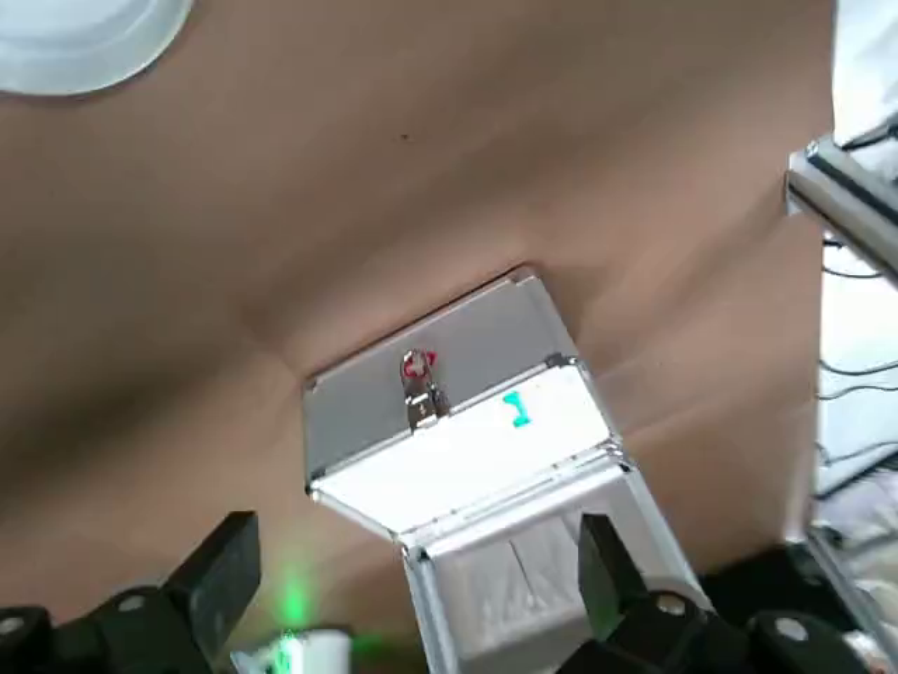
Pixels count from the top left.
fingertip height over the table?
Approx. 28.8 centimetres.

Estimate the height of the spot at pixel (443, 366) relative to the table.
Approx. 6.9 centimetres.

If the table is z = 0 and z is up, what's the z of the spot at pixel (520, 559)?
Approx. 16.8 centimetres.

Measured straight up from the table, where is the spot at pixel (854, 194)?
Approx. 6.0 centimetres.

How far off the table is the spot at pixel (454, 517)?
Approx. 11.7 centimetres.

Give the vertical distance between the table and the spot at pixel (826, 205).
Approx. 5.0 centimetres.

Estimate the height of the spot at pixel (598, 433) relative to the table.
Approx. 11.2 centimetres.

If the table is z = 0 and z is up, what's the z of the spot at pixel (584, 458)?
Approx. 11.7 centimetres.

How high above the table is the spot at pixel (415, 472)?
Approx. 11.5 centimetres.

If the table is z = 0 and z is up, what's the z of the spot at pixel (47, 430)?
Approx. 0.0 centimetres.

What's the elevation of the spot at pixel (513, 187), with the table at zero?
Approx. 0.0 centimetres.

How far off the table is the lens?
Approx. 35.7 centimetres.

